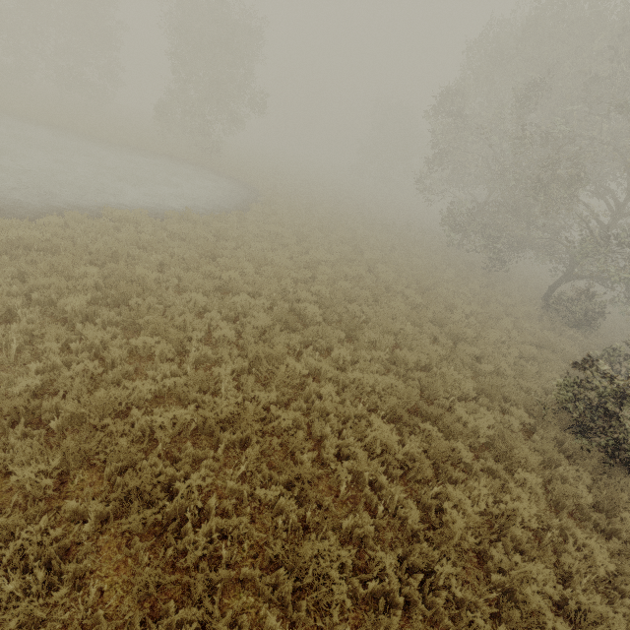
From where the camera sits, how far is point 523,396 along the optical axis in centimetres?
902

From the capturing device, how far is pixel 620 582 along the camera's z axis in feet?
17.1

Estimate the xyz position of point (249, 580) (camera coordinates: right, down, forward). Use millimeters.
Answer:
(-828, 3356, 3984)

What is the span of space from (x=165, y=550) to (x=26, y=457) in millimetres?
2188

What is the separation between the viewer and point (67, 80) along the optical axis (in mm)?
26359

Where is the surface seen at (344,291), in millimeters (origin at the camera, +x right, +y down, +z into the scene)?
(1145, -912, 12422)

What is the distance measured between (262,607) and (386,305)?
979 centimetres

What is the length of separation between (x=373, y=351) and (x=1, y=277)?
29.3 ft

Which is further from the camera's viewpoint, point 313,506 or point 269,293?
point 269,293

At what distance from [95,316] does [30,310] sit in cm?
119

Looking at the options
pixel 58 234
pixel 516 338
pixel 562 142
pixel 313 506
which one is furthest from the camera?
pixel 562 142

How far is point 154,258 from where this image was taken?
9609mm

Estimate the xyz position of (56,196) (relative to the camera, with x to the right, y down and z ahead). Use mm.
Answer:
(-10119, -4645, 12336)

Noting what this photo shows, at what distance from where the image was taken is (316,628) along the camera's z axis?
12.4ft

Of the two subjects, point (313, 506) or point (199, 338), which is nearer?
point (313, 506)

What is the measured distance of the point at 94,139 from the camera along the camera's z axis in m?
22.7

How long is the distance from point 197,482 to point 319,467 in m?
2.20

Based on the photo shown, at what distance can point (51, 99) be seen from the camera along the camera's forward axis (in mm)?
28297

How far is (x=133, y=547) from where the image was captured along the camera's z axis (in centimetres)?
391

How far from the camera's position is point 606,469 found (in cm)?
769

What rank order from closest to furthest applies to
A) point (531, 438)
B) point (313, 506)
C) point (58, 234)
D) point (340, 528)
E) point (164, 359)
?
1. point (313, 506)
2. point (340, 528)
3. point (164, 359)
4. point (531, 438)
5. point (58, 234)

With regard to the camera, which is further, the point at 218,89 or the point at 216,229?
the point at 218,89
